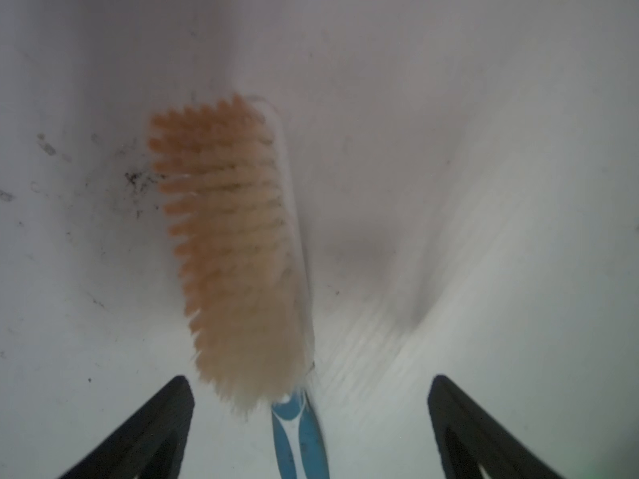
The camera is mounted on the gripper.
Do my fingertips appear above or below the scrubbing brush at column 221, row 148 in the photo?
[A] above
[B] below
B
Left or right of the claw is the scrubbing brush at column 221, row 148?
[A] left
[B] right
A
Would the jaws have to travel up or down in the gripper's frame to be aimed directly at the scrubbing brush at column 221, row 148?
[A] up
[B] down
A
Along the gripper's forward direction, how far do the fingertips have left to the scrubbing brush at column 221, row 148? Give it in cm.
0.6 centimeters.
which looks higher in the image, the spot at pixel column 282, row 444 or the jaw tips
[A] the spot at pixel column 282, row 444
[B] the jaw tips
B
